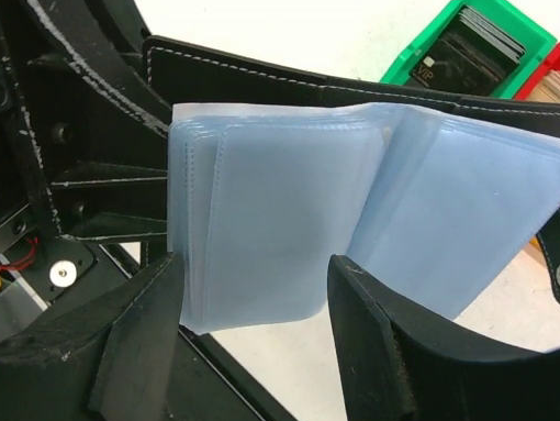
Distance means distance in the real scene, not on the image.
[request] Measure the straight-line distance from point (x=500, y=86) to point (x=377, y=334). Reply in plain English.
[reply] In the real scene, point (x=500, y=86) and point (x=377, y=334) are separated by 20.0 inches, point to point.
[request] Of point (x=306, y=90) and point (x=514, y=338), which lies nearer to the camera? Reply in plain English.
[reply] Between point (x=306, y=90) and point (x=514, y=338), the one that comes first in depth is point (x=306, y=90).
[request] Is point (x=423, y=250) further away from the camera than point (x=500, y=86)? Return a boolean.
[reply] false
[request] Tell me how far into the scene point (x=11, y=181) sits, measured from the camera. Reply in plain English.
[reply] In camera coordinates, point (x=11, y=181) has a depth of 5.6 inches.
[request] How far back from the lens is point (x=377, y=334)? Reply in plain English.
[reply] Point (x=377, y=334) sits 3.5 inches from the camera.
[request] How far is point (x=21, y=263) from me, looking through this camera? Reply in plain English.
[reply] The estimated depth of point (x=21, y=263) from the camera is 17.4 inches.
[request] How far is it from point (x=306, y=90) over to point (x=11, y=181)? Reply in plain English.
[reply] Taking depth into account, point (x=306, y=90) and point (x=11, y=181) are 4.0 inches apart.
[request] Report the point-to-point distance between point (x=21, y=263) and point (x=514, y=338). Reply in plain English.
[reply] A string stretched from point (x=21, y=263) to point (x=514, y=338) would measure 21.5 inches.
